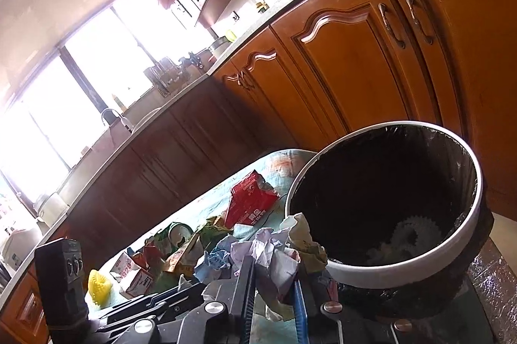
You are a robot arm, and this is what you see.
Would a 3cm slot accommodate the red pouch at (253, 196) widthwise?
no
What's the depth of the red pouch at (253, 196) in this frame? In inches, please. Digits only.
12
